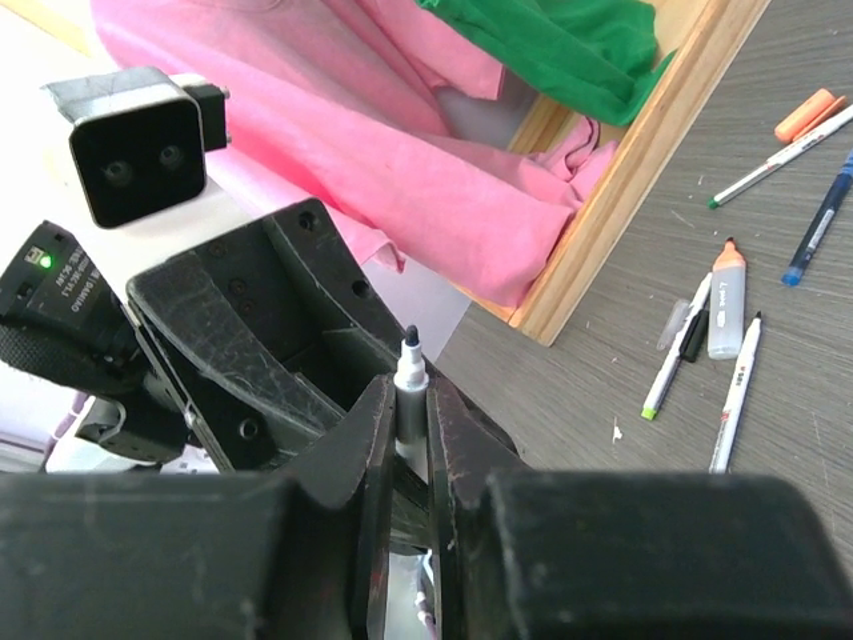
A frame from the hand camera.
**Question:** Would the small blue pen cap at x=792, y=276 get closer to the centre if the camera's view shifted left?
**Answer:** no

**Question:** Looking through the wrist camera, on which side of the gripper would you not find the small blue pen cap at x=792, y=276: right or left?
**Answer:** left

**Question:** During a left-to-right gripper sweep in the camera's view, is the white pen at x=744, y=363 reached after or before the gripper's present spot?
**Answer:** after

